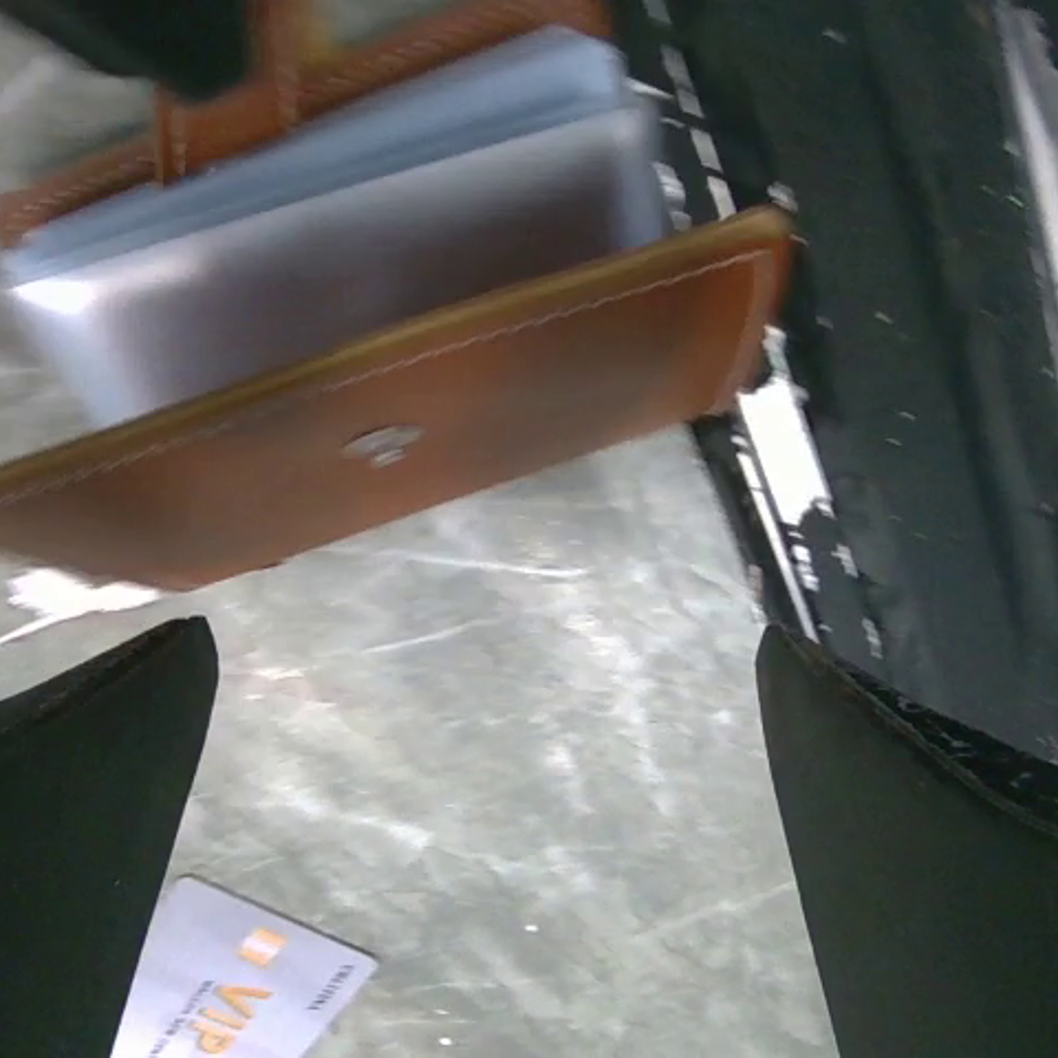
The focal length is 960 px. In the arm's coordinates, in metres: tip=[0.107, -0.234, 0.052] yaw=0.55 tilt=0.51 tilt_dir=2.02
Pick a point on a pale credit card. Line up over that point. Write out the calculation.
Pale credit card: at (241, 990)
Going straight down, the gripper lands at: (480, 535)
Offset right in the picture ~ -0.060 m
Offset up in the picture ~ -0.123 m
Picture right, in the arm's axes = (cos(yaw), sin(yaw)) = (cos(0.55), sin(0.55)) = (0.853, 0.523)
Picture up, in the arm's axes = (-sin(yaw), cos(yaw)) = (-0.523, 0.853)
Move = offset right * picture right + offset up * picture up = -0.060 * (0.853, 0.523) + (-0.123) * (-0.523, 0.853) = (0.013, -0.136) m
Target = tip + move = (0.107, -0.234) + (0.013, -0.136) = (0.120, -0.370) m
Distance to move = sqrt(0.013**2 + (-0.136)**2) = 0.137 m
Lined up already (within 0.02 m)? 0.137 >= 0.02, so no
